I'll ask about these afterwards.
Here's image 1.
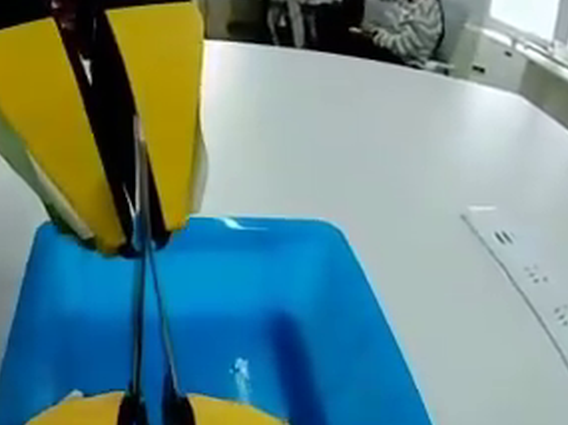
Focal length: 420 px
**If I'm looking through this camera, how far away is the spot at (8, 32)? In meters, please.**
Around 0.062m.

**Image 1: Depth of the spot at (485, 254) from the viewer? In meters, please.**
Around 0.291m.

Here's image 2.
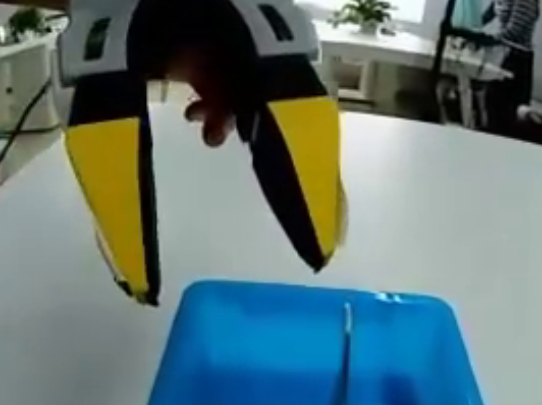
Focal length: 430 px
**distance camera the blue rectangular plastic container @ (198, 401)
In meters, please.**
Around 0.180m.

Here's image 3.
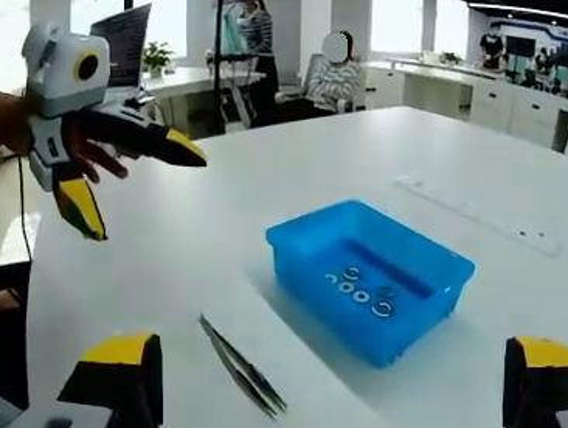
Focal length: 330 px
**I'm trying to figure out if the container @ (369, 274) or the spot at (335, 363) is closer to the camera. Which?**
The spot at (335, 363).

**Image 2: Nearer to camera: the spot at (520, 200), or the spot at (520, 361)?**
The spot at (520, 361).

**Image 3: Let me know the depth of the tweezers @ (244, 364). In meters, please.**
Around 0.245m.

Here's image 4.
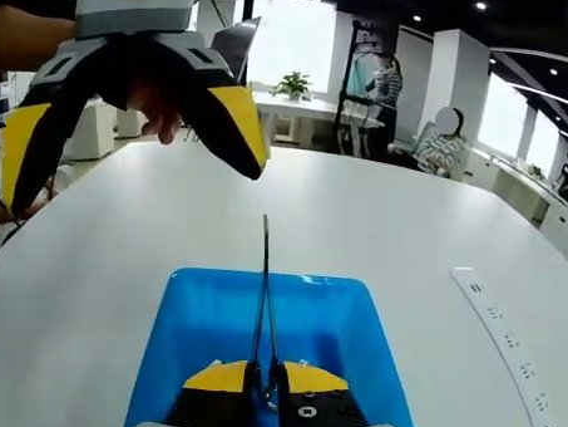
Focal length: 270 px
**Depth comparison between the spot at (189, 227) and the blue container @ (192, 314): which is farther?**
The spot at (189, 227).

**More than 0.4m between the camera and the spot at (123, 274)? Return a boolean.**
False

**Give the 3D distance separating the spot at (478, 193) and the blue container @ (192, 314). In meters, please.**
Around 0.879m.

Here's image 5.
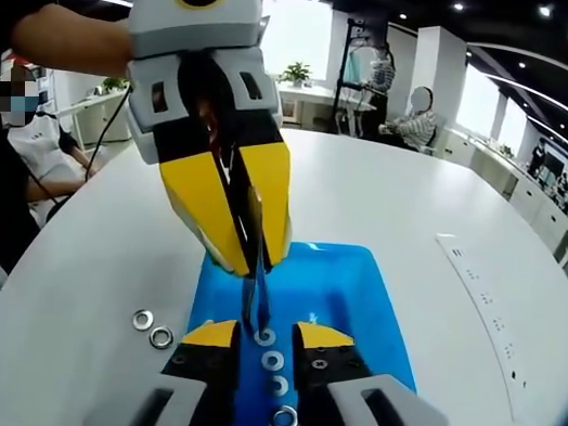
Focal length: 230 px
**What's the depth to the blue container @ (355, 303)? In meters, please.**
Around 0.167m.

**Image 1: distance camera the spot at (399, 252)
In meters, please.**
Around 0.269m.

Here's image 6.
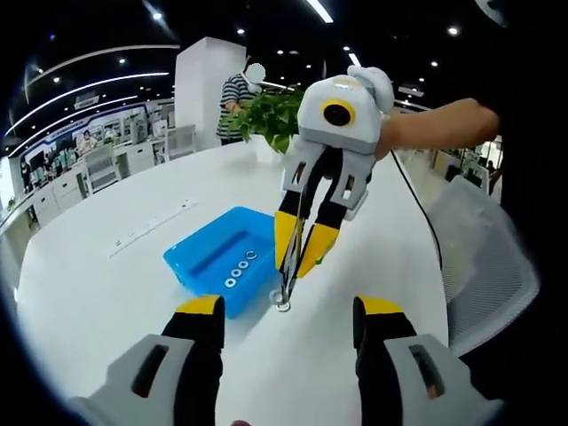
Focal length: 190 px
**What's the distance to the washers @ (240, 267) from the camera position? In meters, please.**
Around 0.266m.

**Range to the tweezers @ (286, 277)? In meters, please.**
Around 0.144m.

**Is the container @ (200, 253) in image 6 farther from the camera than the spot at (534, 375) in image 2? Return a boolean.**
True

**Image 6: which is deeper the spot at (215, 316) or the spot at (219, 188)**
The spot at (219, 188).

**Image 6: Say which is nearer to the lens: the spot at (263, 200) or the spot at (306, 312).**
The spot at (306, 312).

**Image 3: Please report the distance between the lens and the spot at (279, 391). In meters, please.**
Around 0.222m.

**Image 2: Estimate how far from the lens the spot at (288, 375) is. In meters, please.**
Around 0.202m.

